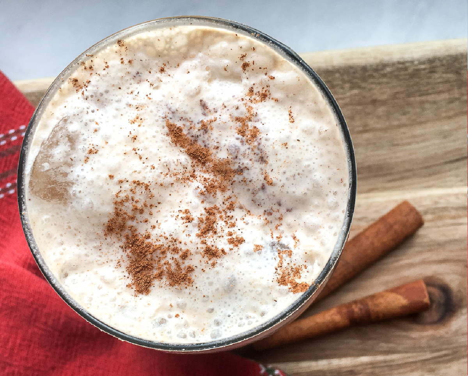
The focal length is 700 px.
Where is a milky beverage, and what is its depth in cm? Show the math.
Pixel: (187, 184)
Edge pixels: (30, 221), (343, 147)
Size in the image = √((343 − 30)² + (221 − 147)²) = 322 px
Physical size ≈ 8.4 cm
Distance = focal length × physical size / size in the image = 700 × 8.4 / 322 = 18.3 cm
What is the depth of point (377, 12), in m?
0.265
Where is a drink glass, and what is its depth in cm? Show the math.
Pixel: (289, 309)
Edge pixels: (109, 37), (275, 328)
Size in the image = √((275 − 109)² + (328 − 37)²) = 335 px
Physical size ≈ 8.5 cm
Distance = focal length × physical size / size in the image = 700 × 8.5 / 335 = 17.8 cm
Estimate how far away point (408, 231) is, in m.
0.224
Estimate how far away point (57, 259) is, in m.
0.181
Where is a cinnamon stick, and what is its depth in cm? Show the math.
Pixel: (353, 314)
Edge pixels: (253, 344), (427, 293)
Size in the image = √((427 − 253)² + (344 − 293)²) = 181 px
Physical size ≈ 5.7 cm
Distance = focal length × physical size / size in the image = 700 × 5.7 / 181 = 22.0 cm
